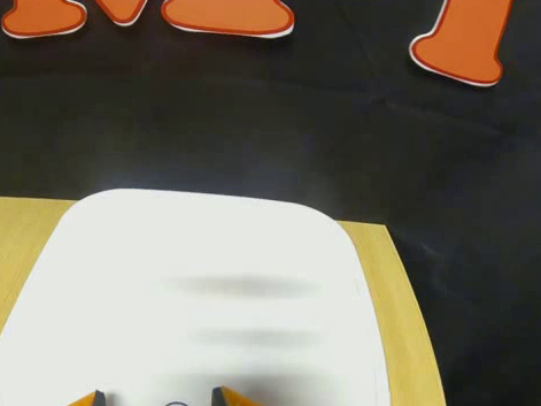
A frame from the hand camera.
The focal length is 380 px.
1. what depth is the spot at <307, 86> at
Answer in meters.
0.444 m
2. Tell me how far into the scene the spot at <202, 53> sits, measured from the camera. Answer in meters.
0.405 m
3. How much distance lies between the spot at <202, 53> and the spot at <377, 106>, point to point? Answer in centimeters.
22.3 cm
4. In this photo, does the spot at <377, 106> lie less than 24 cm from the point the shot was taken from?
no
